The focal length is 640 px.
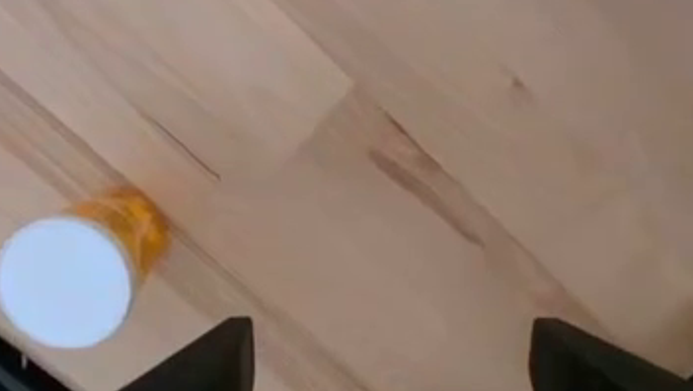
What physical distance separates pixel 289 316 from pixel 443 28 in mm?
139

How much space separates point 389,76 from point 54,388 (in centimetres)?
20.8

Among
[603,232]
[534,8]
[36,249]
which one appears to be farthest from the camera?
[603,232]

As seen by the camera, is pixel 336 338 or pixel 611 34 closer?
pixel 611 34

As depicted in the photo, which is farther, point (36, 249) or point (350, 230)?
point (350, 230)

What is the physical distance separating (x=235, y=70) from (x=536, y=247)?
149 millimetres

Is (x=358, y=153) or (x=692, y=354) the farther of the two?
(x=692, y=354)

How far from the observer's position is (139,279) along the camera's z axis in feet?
0.720

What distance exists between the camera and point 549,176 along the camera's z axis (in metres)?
0.276

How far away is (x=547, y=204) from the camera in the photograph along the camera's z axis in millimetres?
279

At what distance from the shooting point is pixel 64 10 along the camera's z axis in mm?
254

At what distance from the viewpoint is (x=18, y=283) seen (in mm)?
208

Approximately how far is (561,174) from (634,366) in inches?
7.88

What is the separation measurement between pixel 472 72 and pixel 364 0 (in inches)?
2.06

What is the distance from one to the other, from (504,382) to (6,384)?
229mm

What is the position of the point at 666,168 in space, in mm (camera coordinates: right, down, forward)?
(138, -11, 278)

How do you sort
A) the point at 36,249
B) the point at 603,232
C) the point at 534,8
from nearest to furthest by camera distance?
the point at 36,249 → the point at 534,8 → the point at 603,232

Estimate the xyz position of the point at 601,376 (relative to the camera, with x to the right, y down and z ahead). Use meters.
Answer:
(0.034, 0.024, 0.084)

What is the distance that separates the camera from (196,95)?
0.263 metres

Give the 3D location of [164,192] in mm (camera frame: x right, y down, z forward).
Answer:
(-77, -1, 271)

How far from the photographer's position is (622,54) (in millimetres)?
266

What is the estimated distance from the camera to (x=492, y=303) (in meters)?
0.288

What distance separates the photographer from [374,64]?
26.3cm
